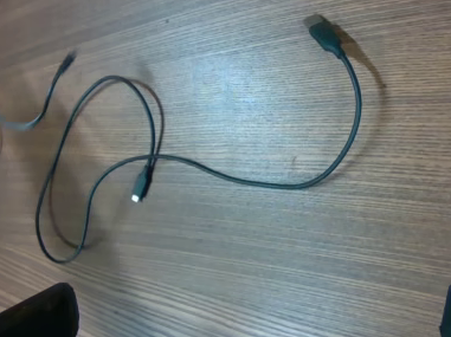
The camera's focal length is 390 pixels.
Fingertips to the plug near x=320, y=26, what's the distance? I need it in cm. around 25.0 centimeters
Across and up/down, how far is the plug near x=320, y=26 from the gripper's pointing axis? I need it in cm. 4.0 centimeters right; 4.5 centimeters up
